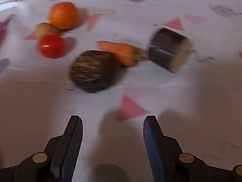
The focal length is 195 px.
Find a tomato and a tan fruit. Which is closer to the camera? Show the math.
Tomato: at (51, 45), depth ≈ 20.1 cm
Tan fruit: at (44, 30), depth ≈ 22.3 cm
Comparison: 20.1 < 22.3
Answer: tomato
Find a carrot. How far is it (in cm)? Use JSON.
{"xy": [122, 51], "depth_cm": 18.0}
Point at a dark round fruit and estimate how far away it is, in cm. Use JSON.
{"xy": [94, 71], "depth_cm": 16.2}
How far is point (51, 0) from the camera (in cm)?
30.2
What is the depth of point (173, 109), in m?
0.15
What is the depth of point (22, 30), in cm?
26.1
